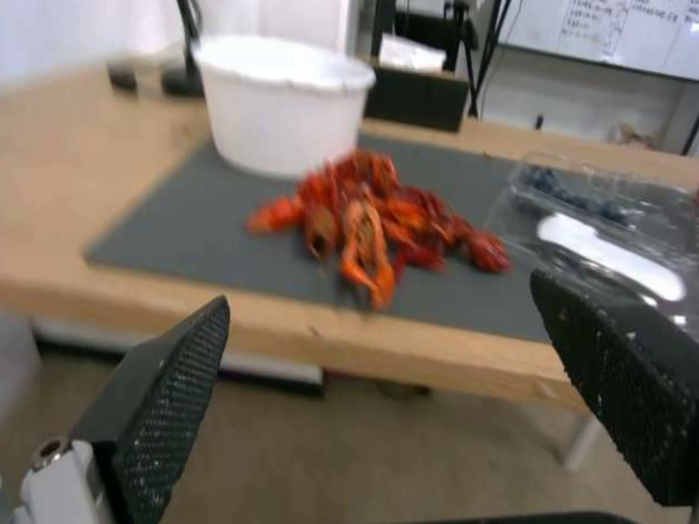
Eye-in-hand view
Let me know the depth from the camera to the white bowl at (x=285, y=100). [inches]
approximately 15.1 inches
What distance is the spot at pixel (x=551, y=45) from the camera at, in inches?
approximately 94.7 inches
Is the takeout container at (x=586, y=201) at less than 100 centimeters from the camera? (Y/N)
Y
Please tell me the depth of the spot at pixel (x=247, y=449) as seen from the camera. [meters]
approximately 1.063 meters
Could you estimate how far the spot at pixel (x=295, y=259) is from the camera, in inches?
approximately 12.6 inches
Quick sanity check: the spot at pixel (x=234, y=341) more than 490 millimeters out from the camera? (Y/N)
N
